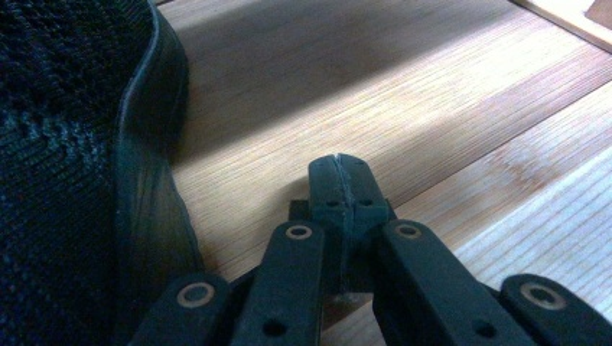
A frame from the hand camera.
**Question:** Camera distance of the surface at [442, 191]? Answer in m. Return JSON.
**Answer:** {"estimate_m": 0.114}

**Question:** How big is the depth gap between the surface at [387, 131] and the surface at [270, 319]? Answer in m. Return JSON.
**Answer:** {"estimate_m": 0.081}

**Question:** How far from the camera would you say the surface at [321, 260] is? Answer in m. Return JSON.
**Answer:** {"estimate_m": 0.062}

